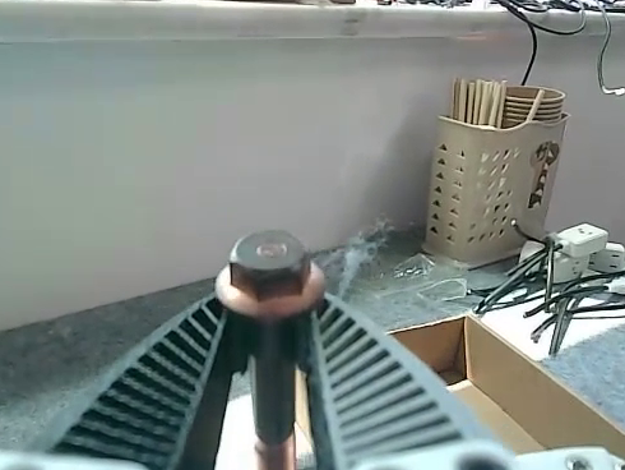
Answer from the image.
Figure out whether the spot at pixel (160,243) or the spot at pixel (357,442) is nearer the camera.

The spot at pixel (357,442)

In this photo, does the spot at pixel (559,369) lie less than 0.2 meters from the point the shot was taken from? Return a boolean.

False

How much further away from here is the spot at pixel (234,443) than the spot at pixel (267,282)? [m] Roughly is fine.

~0.27 meters

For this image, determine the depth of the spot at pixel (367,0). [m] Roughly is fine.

~0.68 meters

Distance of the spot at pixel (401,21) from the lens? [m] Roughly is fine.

~0.59 meters

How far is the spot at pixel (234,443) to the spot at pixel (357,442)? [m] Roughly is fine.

~0.32 meters

